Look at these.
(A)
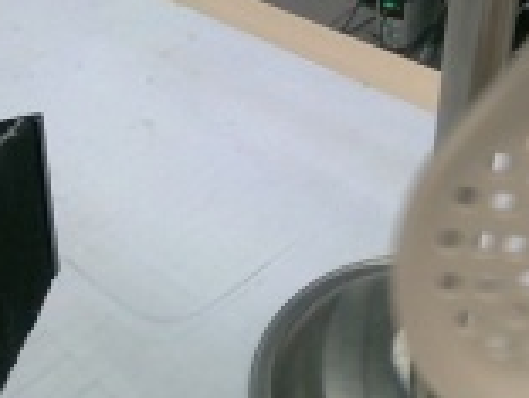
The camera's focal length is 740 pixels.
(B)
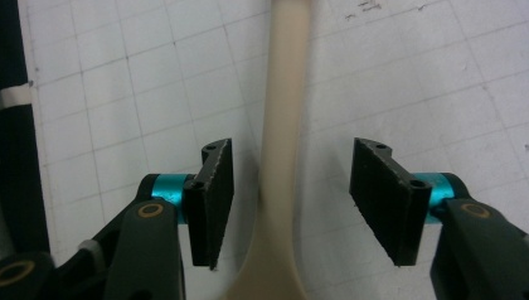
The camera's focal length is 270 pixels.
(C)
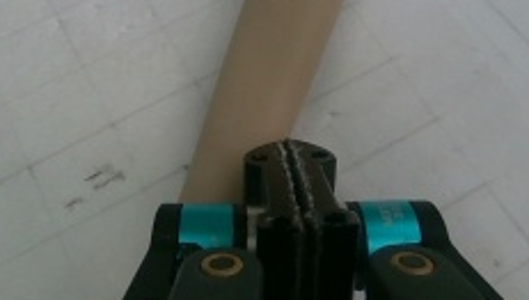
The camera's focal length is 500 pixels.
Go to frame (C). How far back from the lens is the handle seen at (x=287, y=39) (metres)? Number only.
0.102
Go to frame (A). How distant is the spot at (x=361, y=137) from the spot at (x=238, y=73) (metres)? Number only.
0.113
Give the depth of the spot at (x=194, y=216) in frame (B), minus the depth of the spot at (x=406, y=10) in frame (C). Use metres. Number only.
-0.066
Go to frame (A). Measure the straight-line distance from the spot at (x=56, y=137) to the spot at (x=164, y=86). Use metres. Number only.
0.083
